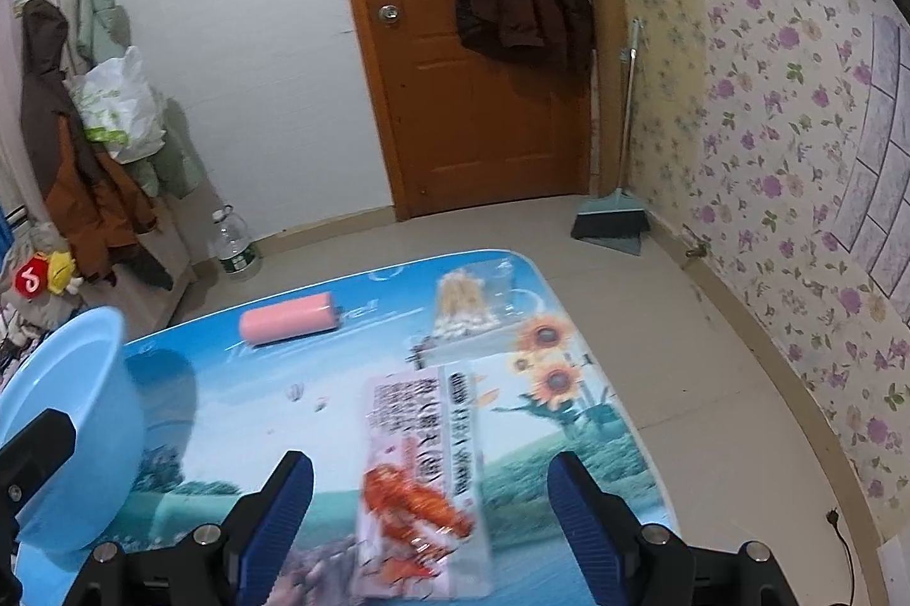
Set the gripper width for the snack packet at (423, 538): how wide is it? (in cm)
6.7 centimeters
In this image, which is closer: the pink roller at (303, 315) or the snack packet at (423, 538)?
The snack packet
